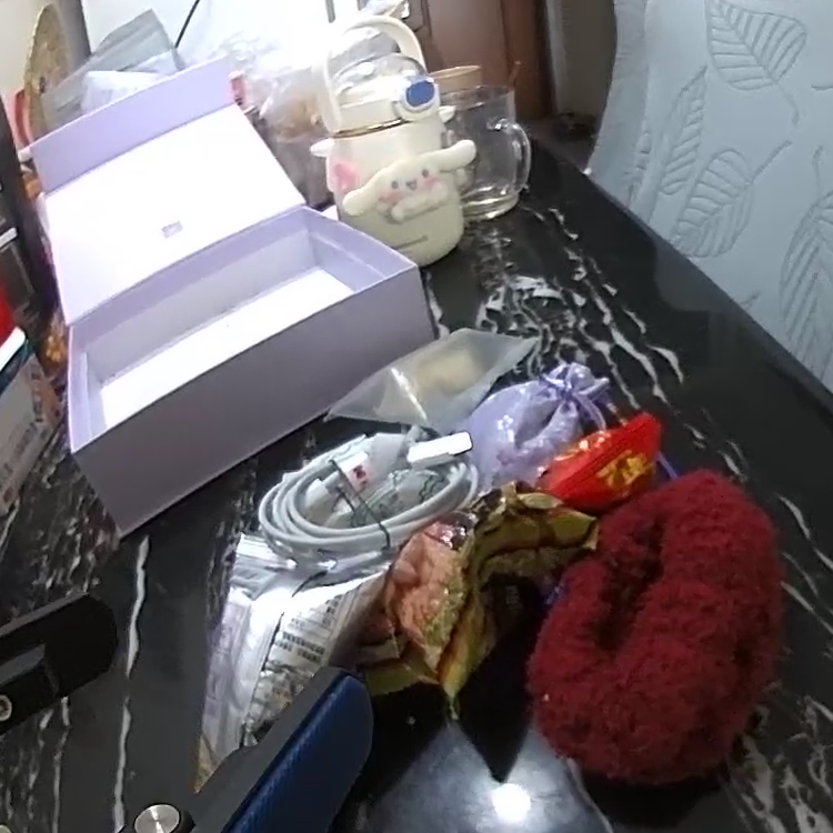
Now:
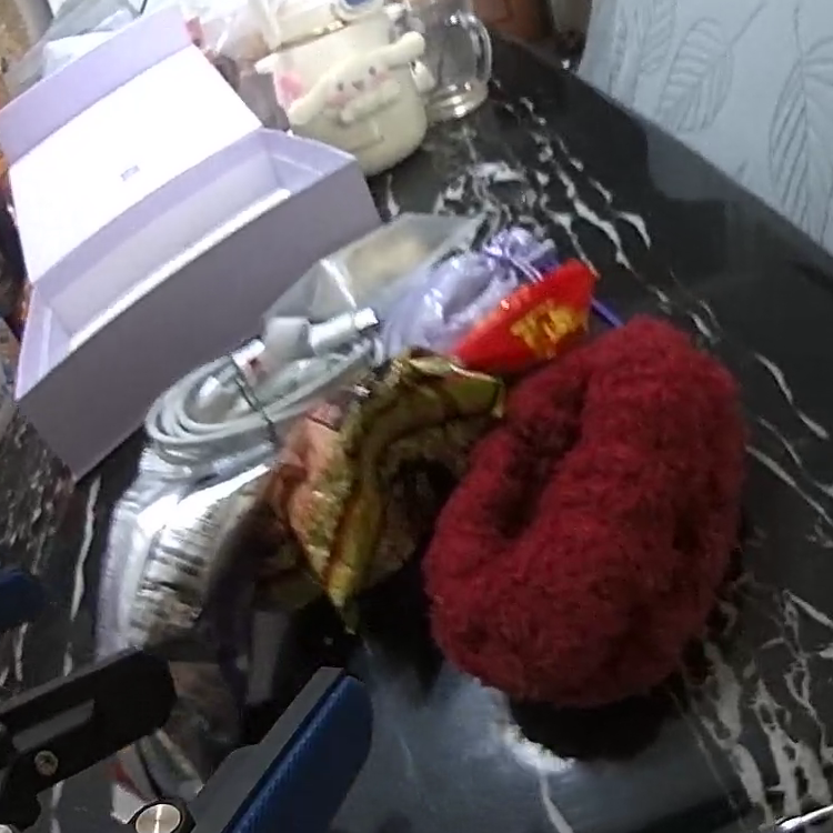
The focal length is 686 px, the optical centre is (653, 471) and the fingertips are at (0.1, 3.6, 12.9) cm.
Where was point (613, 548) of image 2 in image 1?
[697, 665]
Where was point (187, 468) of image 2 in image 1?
[292, 561]
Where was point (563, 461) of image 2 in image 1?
[648, 591]
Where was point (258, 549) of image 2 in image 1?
[363, 640]
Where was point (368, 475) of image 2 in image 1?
[475, 588]
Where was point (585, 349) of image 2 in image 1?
[657, 494]
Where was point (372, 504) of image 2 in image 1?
[478, 612]
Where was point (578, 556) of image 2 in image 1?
[671, 670]
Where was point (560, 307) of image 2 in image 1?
[635, 455]
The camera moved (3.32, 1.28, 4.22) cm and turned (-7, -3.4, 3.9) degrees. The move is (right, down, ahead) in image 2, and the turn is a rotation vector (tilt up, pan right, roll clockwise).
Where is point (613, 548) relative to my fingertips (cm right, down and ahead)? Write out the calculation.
In image 1: (697, 665)
Lens distortion: small
Corrected for the turn = (697, 665) rotated by (7, 3.4, -3.9) degrees = (746, 573)
Disparity in x = 746 − 613 = 133 px
Pixels from centre = 746 − 653 = 93 px
Depth = (focal length × move right − pixels from centre × move ahead) ÷ disparity = (686 × 3.32 − 93 × 4.22) ÷ 133 = (2277.52 − 392.46) ÷ 133 = 1885.06 ÷ 133 = 14.2 cm
Right of the camera = (x − centre x) × depth ÷ focal length = (613 − 653) × 14.2 ÷ 686 = -0.8 cm
Down from the camera = (y − centre y) × depth ÷ focal length = (548 − 471) × 14.2 ÷ 686 = 1.6 cm
From the fingertips = (right, down, depth) − fingertips = (-0.8, 1.6, 14.2) − (0.1, 3.6, 12.9) = (-0.9, -2.0, 1.3) cm
If I closed now, would that point be between the fingertips? no
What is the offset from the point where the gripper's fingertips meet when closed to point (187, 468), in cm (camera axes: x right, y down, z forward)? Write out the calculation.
In image 1: (292, 561)
Lens distortion: too large to triangulate
Depth ≈ 15.9 cm
Right of the camera ≈ -13.0 cm
Down from the camera ≈ -0.1 cm
From the fingertips = (right, down, depth) − fingertips = (-13.0, -0.1, 15.9) − (0.1, 3.6, 12.9) = (-13.1, -3.7, 3.0) cm
If I closed now, would that point be between the fingertips? no
